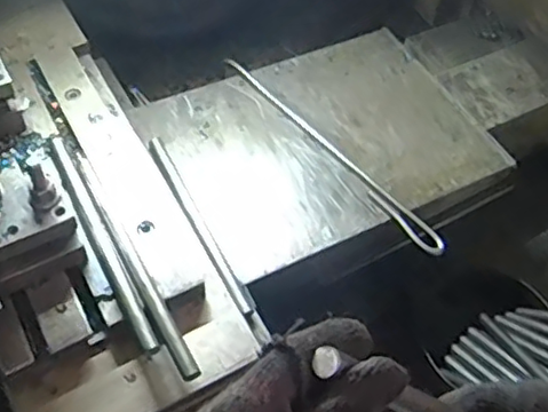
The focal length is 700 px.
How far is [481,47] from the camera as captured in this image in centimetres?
113.0

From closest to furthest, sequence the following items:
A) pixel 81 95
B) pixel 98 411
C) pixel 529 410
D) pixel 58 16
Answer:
pixel 529 410 → pixel 98 411 → pixel 81 95 → pixel 58 16

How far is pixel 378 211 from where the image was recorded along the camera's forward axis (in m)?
0.815

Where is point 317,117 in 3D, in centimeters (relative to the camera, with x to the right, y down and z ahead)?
(5.6, -11.5, 89.8)

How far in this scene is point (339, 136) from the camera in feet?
2.889

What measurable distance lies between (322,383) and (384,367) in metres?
0.031

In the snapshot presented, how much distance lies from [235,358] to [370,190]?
29.7 centimetres

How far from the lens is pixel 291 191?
2.678ft

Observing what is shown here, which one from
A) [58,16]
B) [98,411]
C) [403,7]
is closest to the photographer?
[98,411]

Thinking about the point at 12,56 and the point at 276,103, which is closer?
the point at 12,56

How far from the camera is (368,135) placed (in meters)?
0.884

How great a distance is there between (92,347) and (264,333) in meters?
0.174

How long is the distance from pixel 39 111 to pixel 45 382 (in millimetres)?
292

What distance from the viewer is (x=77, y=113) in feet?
2.456

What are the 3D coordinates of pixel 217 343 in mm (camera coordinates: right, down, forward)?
(-50, 121, 629)

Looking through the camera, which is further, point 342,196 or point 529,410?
point 342,196

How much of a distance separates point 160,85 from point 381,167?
56.5 centimetres

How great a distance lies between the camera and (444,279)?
38.64 inches

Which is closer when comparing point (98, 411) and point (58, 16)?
point (98, 411)

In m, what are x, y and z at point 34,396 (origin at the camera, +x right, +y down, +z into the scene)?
(-0.199, 0.158, 0.596)

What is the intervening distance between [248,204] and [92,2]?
0.577m

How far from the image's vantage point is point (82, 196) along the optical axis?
67.3 centimetres

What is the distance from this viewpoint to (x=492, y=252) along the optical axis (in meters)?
1.087
